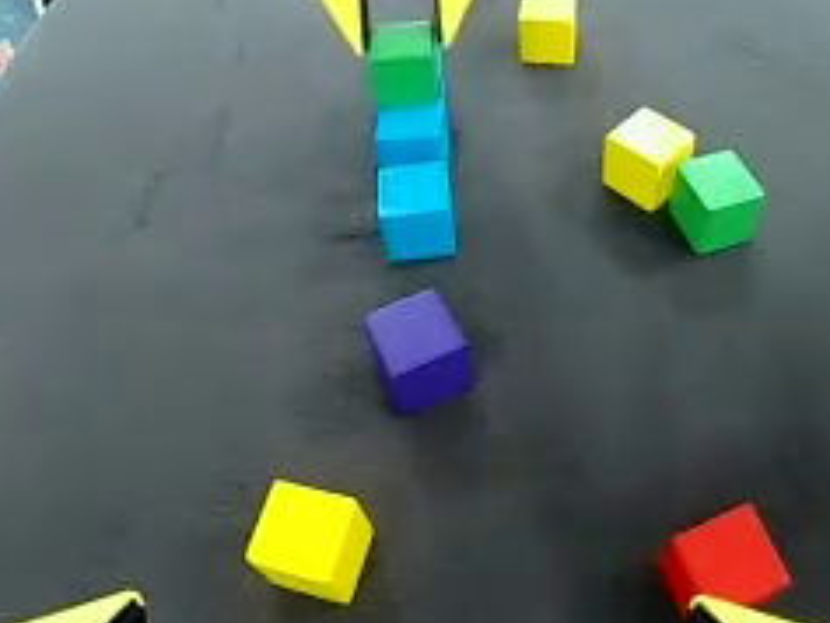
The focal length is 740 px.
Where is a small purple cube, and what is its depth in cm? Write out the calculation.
Position in the image: (422, 348)
Edges: (405, 300), (438, 399)
Size in the image = sqrt((438 - 405)^2 + (399 - 300)^2) = 104 px
Physical size ≈ 3.9 cm
Depth = focal length * physical size / size in the image = 740 * 3.9 / 104 = 27.8 cm
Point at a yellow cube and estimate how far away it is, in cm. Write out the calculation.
Position in the image: (313, 533)
Edges: (294, 590), (327, 490)
Size in the image = sqrt((327 - 294)^2 + (590 - 490)^2) = 105 px
Physical size ≈ 3.5 cm
Depth = focal length * physical size / size in the image = 740 * 3.5 / 105 = 24.7 cm
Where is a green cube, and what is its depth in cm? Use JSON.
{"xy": [716, 201], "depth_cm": 28.5}
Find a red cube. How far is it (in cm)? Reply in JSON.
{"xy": [723, 558], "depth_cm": 20.8}
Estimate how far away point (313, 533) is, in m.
0.23
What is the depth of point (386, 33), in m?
0.33
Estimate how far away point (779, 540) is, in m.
0.23
